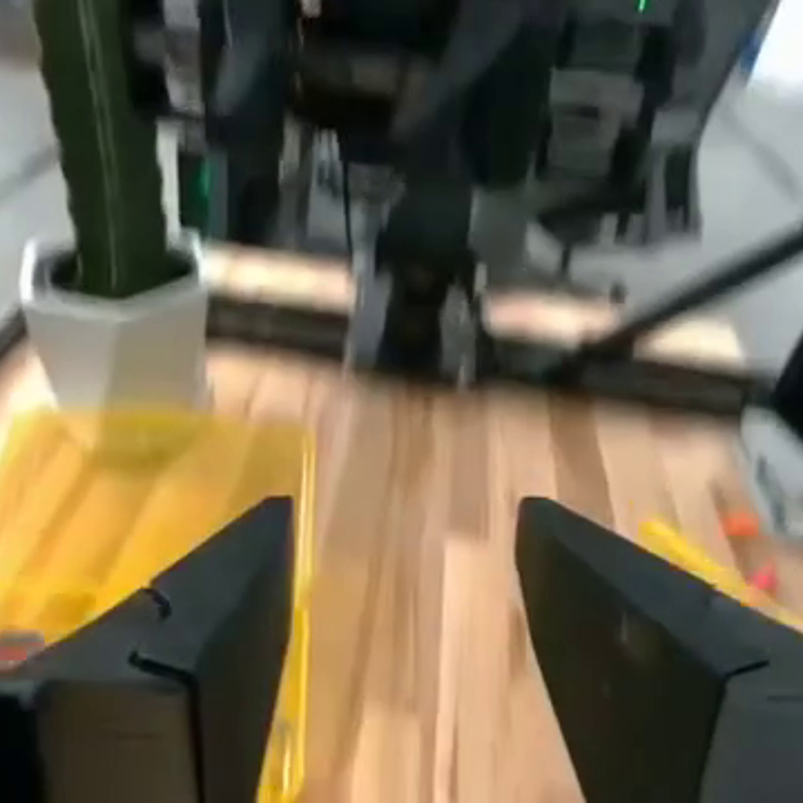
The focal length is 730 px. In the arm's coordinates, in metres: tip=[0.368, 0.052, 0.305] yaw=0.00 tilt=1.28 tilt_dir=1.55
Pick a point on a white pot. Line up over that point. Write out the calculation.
White pot: pixel (117, 346)
Where the gripper would land: below the picture
Offset right in the picture ≈ -0.160 m
Offset up in the picture ≈ 0.346 m
Picture right, in the arm's axes = (cos(yaw), sin(yaw)) = (cos(0.00), sin(0.00)) = (1.000, 0.000)
Picture up, in the arm's axes = (-sin(yaw), cos(yaw)) = (0.000, 1.000)
Move = offset right * picture right + offset up * picture up = -0.160 * (1.000, 0.000) + 0.346 * (0.000, 1.000) = (-0.160, 0.346) m
New position = tip + move = (0.368, 0.052) + (-0.160, 0.346) = (0.208, 0.398) m
Length of the move = sqrt((-0.160)^2 + 0.346^2) = 0.381 m
Already lined up (within 0.02 m)? 0.381 >= 0.02, so no
